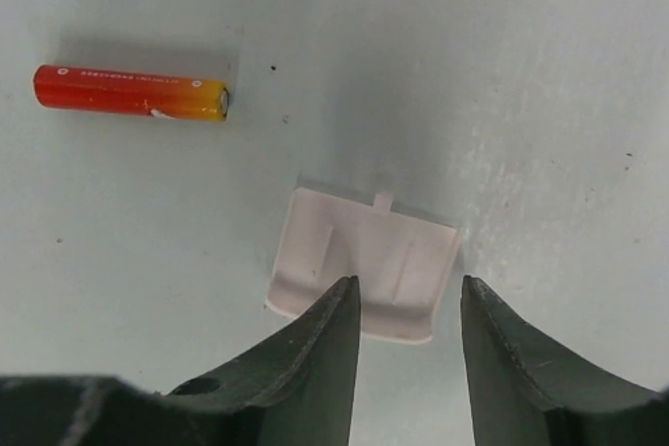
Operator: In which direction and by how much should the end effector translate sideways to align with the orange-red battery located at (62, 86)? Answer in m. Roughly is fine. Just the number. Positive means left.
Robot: 0.08
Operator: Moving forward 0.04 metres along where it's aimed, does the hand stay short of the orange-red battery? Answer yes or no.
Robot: No
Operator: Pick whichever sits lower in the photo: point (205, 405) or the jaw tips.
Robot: Point (205, 405)
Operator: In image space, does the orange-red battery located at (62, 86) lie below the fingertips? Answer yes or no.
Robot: No
